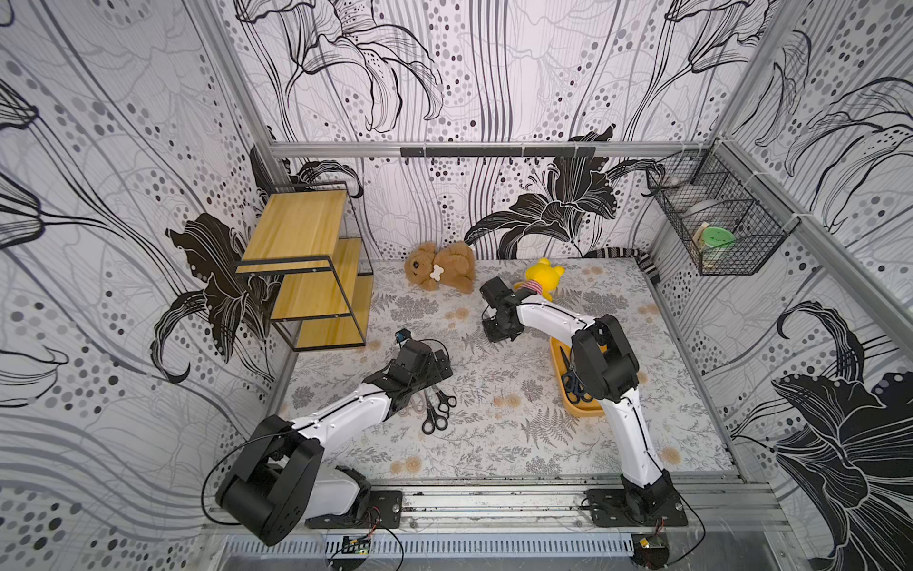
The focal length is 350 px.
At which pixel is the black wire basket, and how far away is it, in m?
(730, 223), 0.828 m
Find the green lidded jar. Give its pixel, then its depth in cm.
(713, 236), 81.2 cm
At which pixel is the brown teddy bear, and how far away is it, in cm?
(453, 268), 108.0 cm
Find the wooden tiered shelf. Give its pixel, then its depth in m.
(312, 238), 0.808 m
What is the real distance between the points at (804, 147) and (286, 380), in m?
1.333
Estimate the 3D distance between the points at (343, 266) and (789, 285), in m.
1.068
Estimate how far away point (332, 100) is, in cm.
85.3
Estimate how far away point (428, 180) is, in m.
1.038
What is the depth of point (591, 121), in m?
0.905
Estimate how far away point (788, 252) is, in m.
0.734
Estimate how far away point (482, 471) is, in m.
0.806
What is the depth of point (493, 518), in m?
0.744
